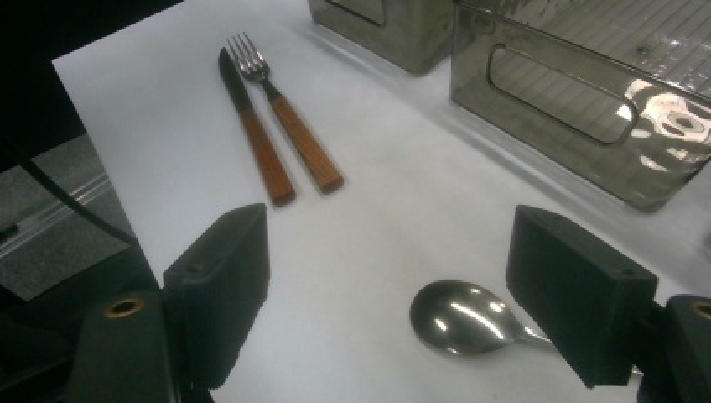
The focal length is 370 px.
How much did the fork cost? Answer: The photo can't show what the fork cost.
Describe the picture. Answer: A knife and fork with wooden handles and a shiny metal spoon lie on a white surface near clear, smoky-tinted bins, with dark gripper fingers in the foreground.
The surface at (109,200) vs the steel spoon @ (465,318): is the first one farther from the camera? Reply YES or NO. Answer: YES
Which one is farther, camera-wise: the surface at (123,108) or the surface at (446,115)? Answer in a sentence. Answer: Depth comparison of the surface at (123,108) and the surface at (446,115): the farther is the surface at (123,108).
